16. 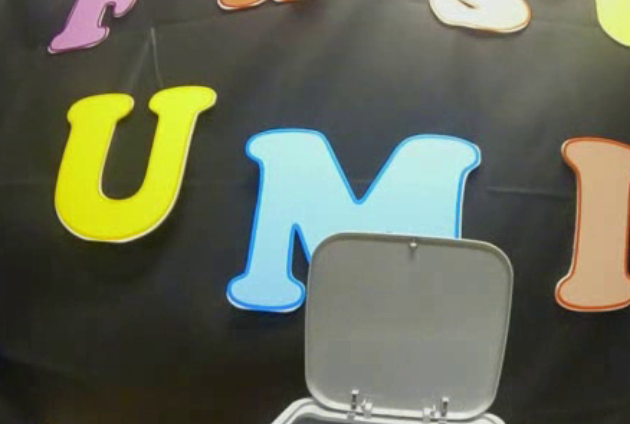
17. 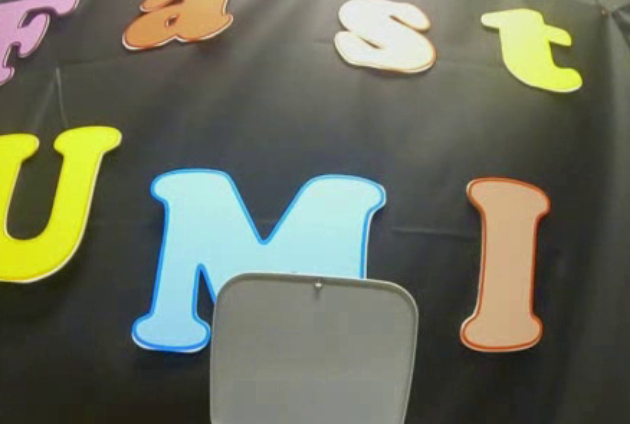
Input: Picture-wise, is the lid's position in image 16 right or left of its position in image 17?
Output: right
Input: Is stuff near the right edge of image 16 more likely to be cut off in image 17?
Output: no
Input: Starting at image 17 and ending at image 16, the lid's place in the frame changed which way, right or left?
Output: right
